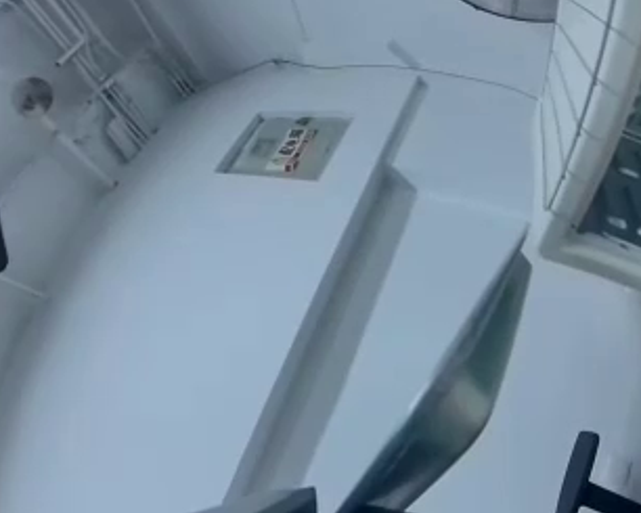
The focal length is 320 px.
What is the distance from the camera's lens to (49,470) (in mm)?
945

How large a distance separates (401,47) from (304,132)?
0.677 meters

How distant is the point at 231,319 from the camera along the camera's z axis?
1072 millimetres

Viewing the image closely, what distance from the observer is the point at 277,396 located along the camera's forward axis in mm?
938

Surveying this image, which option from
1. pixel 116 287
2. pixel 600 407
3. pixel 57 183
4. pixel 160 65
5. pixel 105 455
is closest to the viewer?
pixel 600 407

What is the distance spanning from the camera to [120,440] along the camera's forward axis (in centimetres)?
93.7

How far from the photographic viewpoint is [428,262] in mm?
1174

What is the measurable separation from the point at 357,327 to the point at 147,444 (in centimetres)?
87.8

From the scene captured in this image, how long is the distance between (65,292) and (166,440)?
45.65 inches

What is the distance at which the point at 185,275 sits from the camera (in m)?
1.247

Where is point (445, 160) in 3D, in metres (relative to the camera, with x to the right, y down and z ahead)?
(0.521, -0.424, 1.316)

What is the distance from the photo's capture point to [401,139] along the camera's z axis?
1.423 meters

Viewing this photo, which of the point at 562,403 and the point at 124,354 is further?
the point at 124,354

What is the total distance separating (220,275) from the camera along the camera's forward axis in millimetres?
1191

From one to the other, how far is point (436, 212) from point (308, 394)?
0.886m

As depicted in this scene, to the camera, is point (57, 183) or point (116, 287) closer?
point (116, 287)

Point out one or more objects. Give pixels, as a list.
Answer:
- open oven (608, 82)
- tray (463, 400)

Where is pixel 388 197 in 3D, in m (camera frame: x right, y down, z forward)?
(0.293, -0.260, 1.385)
